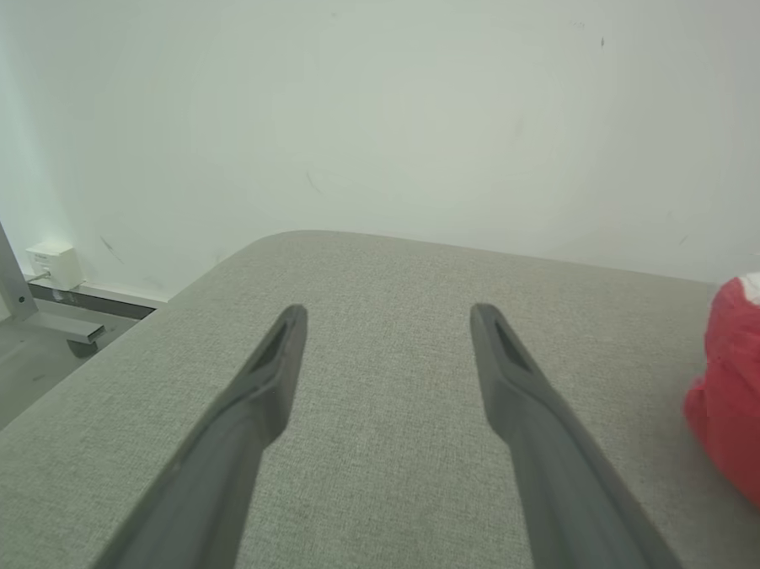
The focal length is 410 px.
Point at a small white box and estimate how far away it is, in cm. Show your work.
Position in the image: (51, 256)
Edge pixels: (47, 242), (64, 290)
Span in the image = sqrt((64 - 47)^2 + (290 - 242)^2) = 51 px
True span ≈ 11.3 cm
Depth = focal length * true span / span in the image = 410 * 11.3 / 51 = 90.8 cm
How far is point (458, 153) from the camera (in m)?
0.62
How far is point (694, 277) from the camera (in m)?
0.62
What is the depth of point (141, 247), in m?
0.84
